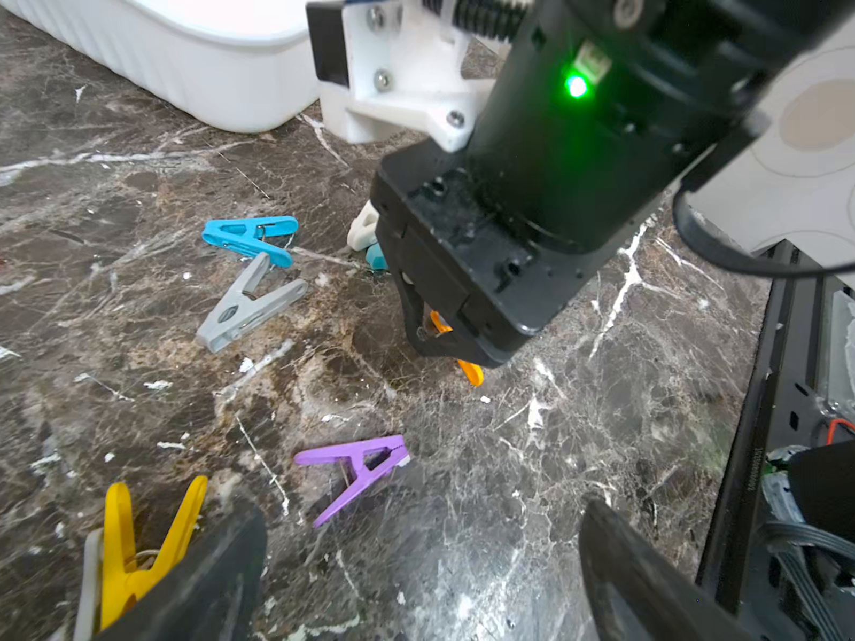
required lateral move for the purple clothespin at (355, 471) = left
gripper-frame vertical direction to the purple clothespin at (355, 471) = down
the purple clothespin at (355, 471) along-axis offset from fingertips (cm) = 5
